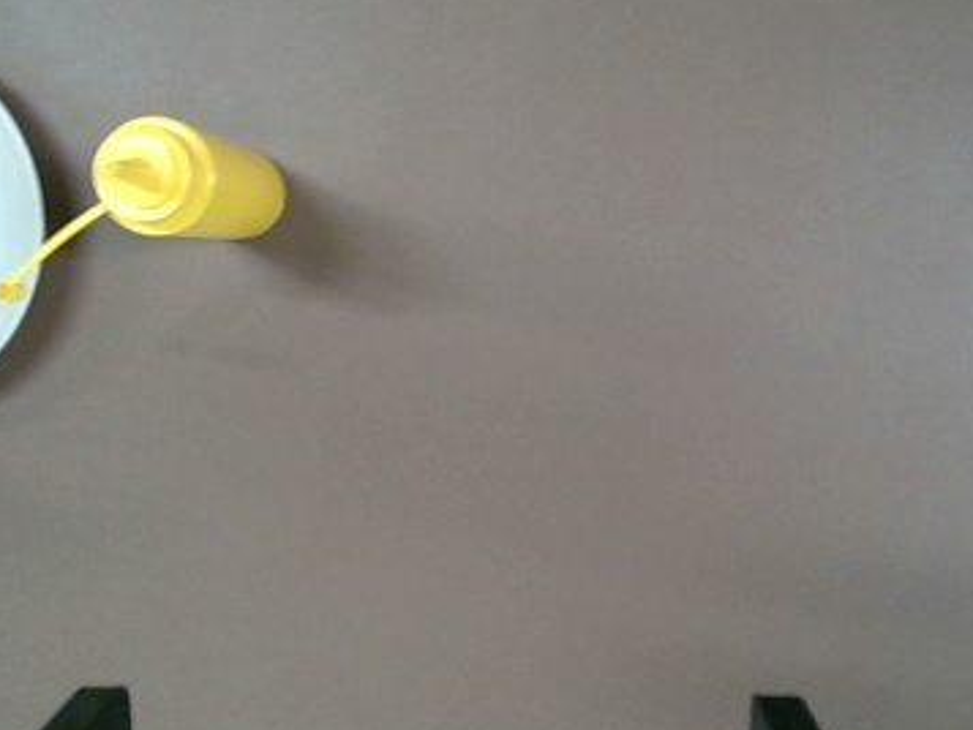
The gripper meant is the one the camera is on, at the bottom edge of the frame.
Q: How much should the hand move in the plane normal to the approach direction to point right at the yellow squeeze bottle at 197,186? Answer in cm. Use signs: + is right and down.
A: (-11.7, -8.8)
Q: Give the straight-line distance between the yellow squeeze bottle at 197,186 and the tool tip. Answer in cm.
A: 31.3
